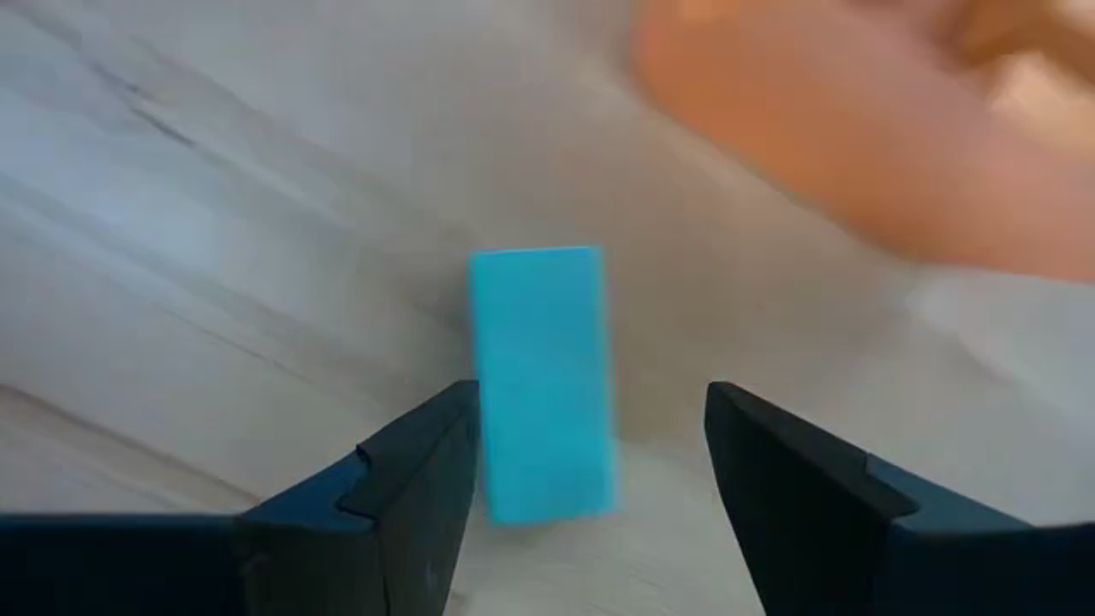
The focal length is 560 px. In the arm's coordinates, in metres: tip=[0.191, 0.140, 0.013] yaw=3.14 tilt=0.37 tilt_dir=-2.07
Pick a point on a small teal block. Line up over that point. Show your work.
Small teal block: at (538, 288)
Where the gripper would land: (592, 402)
Gap right in the picture ≈ -0.011 m
Gap up in the picture ≈ 0.024 m
Picture right, in the arm's axes = (cos(yaw), sin(yaw)) = (cos(3.14), sin(3.14)) = (-1.000, 0.002)
Picture up, in the arm's axes = (-sin(yaw), cos(yaw)) = (-0.002, -1.000)
Move = gap right * picture right + gap up * picture up = -0.011 * (-1.000, 0.002) + 0.024 * (-0.002, -1.000) = (0.011, -0.024) m
Goal = tip + move = (0.191, 0.140) + (0.011, -0.024) = (0.202, 0.116) m
Distance to move = sqrt(0.011^2 + (-0.024)^2) = 0.026 m
Lined up before the move (within 0.02 m)? 0.026 >= 0.02, so no
